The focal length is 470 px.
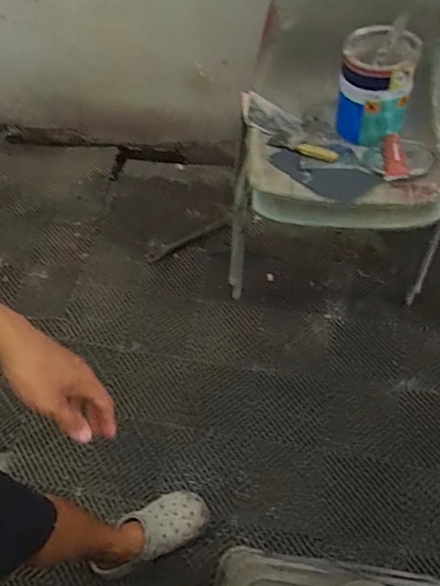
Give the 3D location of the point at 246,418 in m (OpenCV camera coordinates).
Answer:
(0.073, 0.343, 1.280)

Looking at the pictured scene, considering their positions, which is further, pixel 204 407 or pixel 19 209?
pixel 19 209

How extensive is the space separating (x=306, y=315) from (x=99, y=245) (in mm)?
727

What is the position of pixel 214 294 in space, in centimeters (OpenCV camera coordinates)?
(-1.8, 0.4, 148.3)

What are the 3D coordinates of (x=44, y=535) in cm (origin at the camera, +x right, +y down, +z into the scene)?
(-24.0, 33.3, 64.2)

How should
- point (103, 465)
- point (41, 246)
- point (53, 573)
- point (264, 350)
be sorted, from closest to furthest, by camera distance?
1. point (53, 573)
2. point (103, 465)
3. point (264, 350)
4. point (41, 246)

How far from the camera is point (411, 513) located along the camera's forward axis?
3.756 ft

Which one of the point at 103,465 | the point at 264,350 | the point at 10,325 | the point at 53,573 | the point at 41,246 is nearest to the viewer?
the point at 10,325

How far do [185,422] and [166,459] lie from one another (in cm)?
10.8

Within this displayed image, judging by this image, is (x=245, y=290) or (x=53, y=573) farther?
(x=245, y=290)

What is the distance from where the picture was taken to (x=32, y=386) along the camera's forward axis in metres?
0.460

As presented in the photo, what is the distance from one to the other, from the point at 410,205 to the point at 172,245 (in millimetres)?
807

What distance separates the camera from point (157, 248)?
1.580 meters

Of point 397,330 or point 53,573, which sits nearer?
point 53,573

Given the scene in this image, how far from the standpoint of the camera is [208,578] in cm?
107.9

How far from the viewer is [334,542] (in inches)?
43.43

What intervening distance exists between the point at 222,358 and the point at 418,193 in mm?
692

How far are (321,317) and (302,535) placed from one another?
0.599 m

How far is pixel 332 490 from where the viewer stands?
3.864ft

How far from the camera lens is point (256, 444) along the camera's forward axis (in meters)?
1.233

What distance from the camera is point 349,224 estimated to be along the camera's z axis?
3.497 ft

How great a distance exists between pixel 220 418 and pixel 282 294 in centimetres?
42.5

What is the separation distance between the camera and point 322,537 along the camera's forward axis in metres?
1.115
